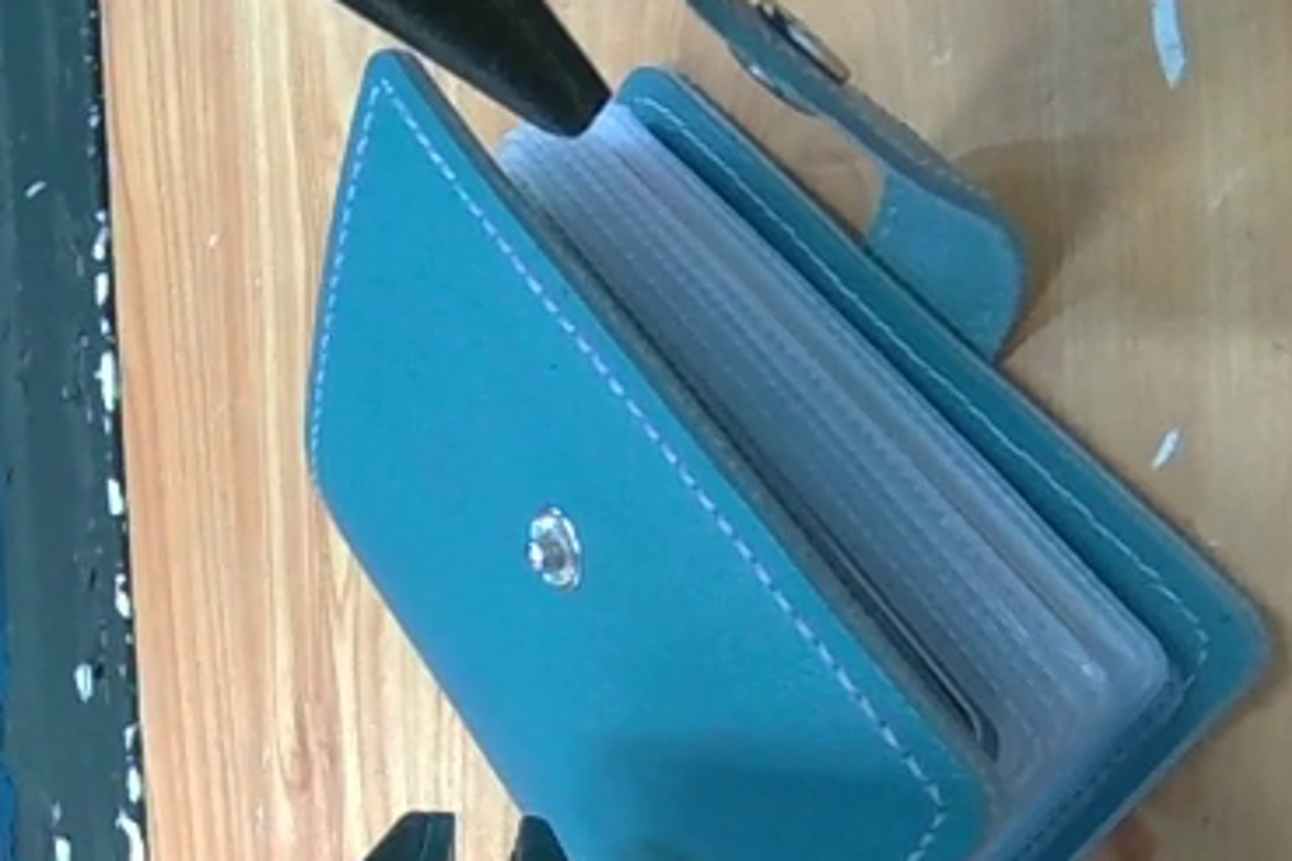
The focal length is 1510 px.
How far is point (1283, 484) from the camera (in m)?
0.14
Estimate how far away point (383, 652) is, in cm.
23.9
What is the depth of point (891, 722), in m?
0.12
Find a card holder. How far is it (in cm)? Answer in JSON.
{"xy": [828, 645], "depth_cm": 12.0}
